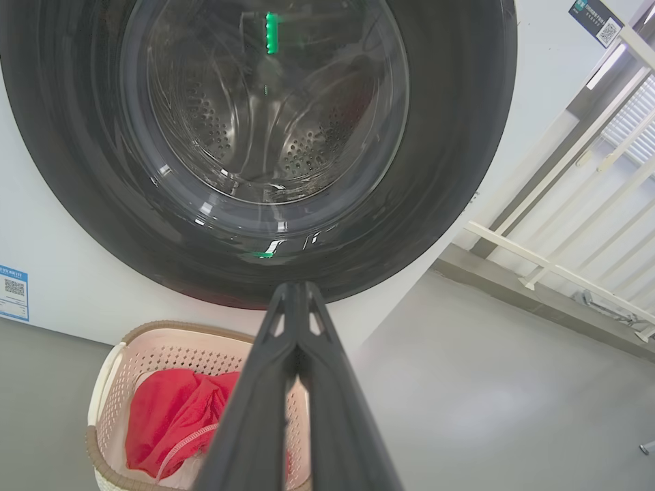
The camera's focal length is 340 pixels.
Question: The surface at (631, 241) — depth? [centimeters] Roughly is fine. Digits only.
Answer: 163

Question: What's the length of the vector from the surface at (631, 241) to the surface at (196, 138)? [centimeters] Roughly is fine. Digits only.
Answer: 200

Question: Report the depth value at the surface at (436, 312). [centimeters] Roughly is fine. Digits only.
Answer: 125

